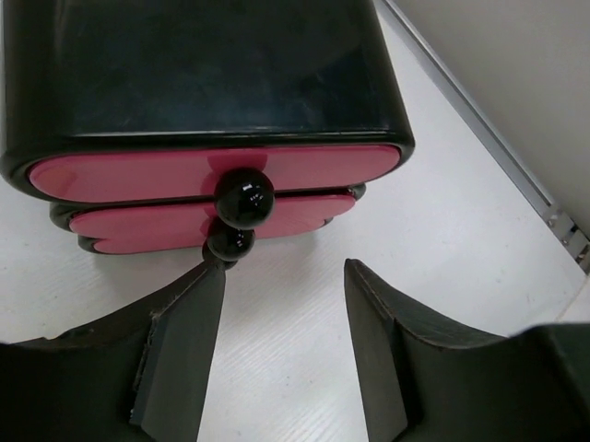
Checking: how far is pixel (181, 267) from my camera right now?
303 millimeters
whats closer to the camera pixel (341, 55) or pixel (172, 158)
Pixel (172, 158)
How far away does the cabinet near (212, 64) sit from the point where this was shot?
155 millimeters
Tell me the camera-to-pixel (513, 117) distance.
471 millimeters
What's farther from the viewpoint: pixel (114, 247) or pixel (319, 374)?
Pixel (319, 374)
